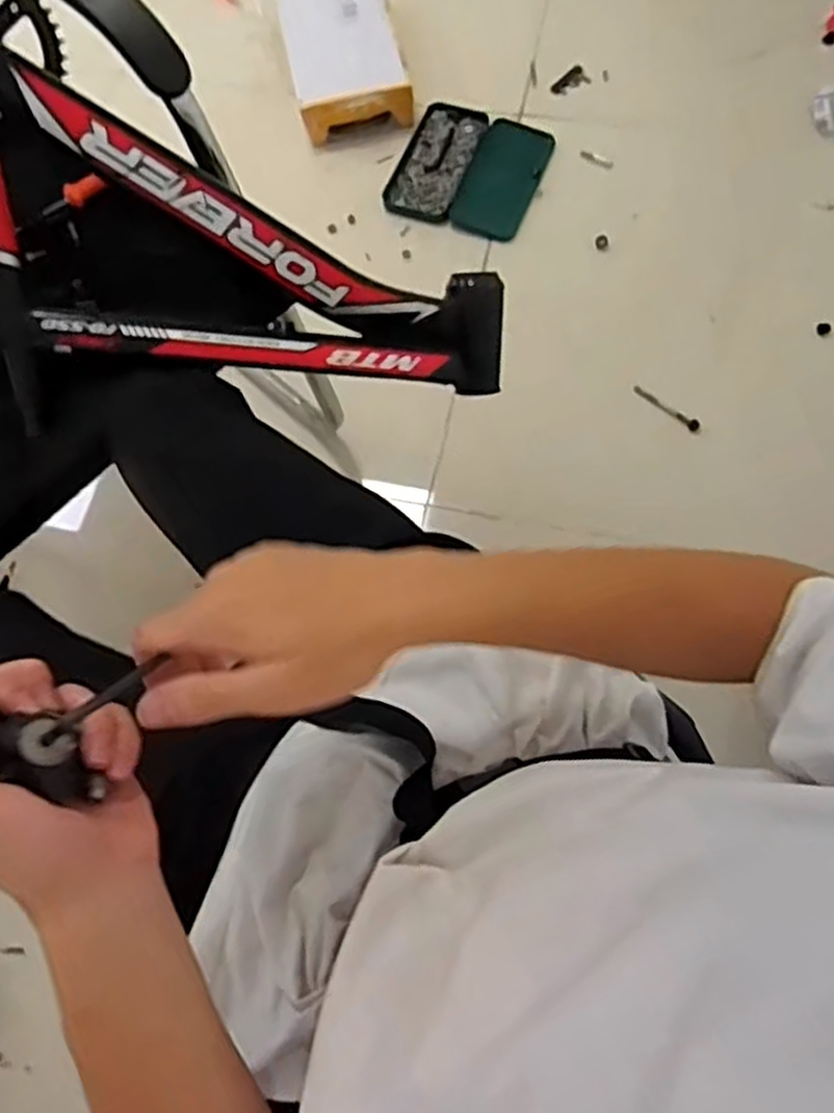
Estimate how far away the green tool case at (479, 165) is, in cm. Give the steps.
Opposite edges: (403, 154), (537, 191)
Real size ≈ 24.8 cm
Apparent size = √((537 − 403)² + (191 − 154)²) = 139 px
Focal length ≈ 820 px
Distance from the camera = focal length × real size ÷ apparent size = 820 × 24.8 ÷ 139 = 146.3 cm
